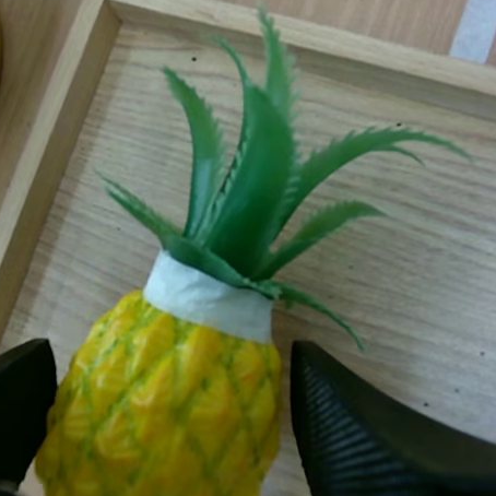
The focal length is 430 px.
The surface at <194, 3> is 2.4 cm above the table.
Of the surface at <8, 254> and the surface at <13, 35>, the surface at <13, 35> is lower.
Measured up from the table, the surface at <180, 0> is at 2.4 cm.
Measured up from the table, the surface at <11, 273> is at 1.7 cm.
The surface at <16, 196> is 2.4 cm above the table.
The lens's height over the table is 15.2 cm.
